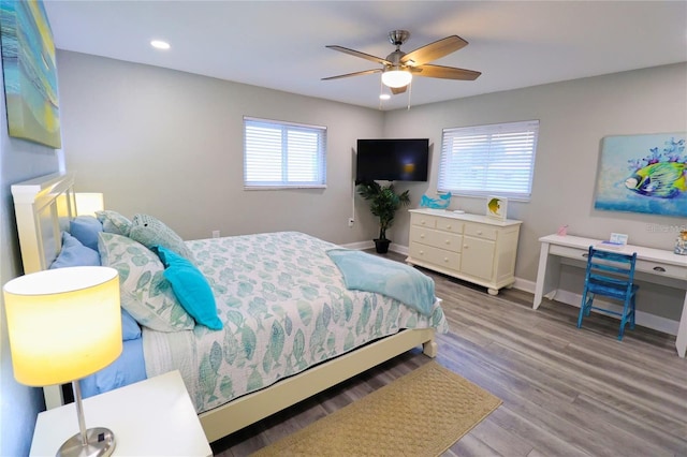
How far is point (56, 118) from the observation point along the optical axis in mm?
2115

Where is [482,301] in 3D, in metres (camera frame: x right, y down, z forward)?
(1.55, 0.82, 3.60)

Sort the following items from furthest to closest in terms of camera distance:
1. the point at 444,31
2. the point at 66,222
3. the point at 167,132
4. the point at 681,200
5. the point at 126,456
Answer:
the point at 167,132 > the point at 681,200 > the point at 444,31 > the point at 66,222 > the point at 126,456

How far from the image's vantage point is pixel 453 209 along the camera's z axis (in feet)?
15.5

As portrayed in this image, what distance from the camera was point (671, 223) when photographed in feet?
9.75

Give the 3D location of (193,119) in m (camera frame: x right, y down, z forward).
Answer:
(-1.72, -1.25, 3.70)

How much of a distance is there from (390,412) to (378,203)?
3733 millimetres

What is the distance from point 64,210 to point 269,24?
6.04ft

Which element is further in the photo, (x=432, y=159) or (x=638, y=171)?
(x=432, y=159)

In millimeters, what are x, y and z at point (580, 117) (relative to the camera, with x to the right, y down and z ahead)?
(2513, -1180, 3422)

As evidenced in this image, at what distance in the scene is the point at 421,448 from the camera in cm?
169

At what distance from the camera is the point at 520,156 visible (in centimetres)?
396

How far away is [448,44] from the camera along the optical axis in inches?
80.7

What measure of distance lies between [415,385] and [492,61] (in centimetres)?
285

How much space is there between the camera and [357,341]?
6.75 feet

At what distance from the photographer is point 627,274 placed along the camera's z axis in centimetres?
305

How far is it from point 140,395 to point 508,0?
2.71 metres

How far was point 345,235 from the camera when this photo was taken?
5441mm

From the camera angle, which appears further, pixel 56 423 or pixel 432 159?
pixel 432 159

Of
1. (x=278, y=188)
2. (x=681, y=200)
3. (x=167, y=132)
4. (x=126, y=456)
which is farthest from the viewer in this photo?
(x=278, y=188)

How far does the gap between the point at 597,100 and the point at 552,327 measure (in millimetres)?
2346

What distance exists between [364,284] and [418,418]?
84 cm

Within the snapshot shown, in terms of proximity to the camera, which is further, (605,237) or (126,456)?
(605,237)
